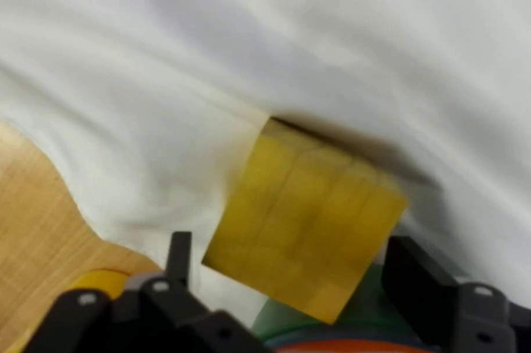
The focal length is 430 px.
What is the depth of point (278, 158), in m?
0.13
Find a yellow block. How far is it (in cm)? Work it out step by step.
Position in the image: (307, 219)
Endpoints: (232, 187), (374, 258)
Apparent size = sqrt((374 - 232)^2 + (258 - 187)^2) = 159 px
True size ≈ 5.0 cm
Distance from the camera = focal length * true size / apparent size = 430 * 5.0 / 159 = 13.5 cm
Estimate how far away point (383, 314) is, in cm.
14.7
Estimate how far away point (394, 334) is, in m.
0.14
